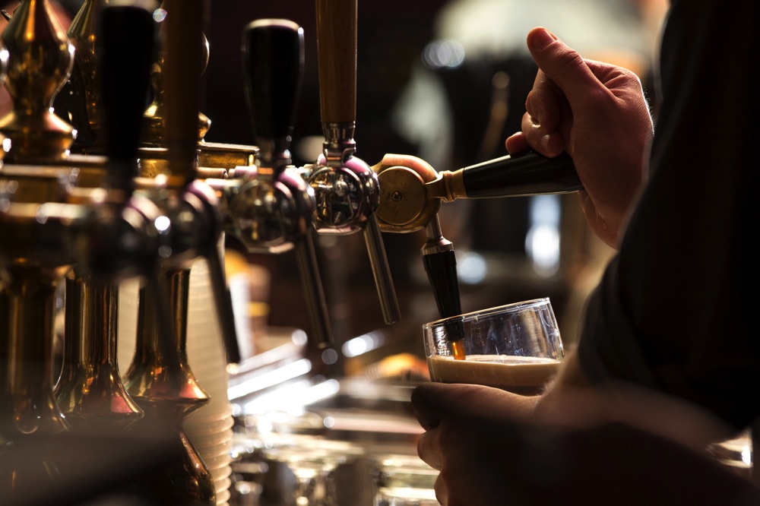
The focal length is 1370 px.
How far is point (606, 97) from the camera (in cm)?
103.8
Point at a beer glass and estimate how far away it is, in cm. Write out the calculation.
Location: (497, 346)
Edges: (425, 351), (561, 343)
Apparent size = √((561 - 425)² + (351 - 343)²) = 136 px
Physical size ≈ 9.6 cm
Distance = focal length × physical size / apparent size = 1370 × 9.6 / 136 = 96.7 cm
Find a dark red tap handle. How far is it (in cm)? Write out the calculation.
Location: (273, 77)
Edges: (273, 19), (274, 140)
Apparent size = √((274 - 273)² + (140 - 19)²) = 121 px
Physical size ≈ 7.0 cm
Distance = focal length × physical size / apparent size = 1370 × 7.0 / 121 = 79.3 cm
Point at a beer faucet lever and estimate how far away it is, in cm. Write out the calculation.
Location: (275, 174)
Edges: (264, 21), (318, 345)
Apparent size = √((318 - 264)² + (345 - 21)²) = 328 px
Physical size ≈ 18.8 cm
Distance = focal length × physical size / apparent size = 1370 × 18.8 / 328 = 78.5 cm
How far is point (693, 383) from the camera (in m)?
0.867
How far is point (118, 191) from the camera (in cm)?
71.4
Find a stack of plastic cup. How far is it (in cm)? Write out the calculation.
Location: (211, 381)
Edges: (200, 260), (220, 504)
Apparent size = √((220 - 200)² + (504 - 260)²) = 245 px
Physical size ≈ 17.7 cm
Distance = focal length × physical size / apparent size = 1370 × 17.7 / 245 = 99.0 cm
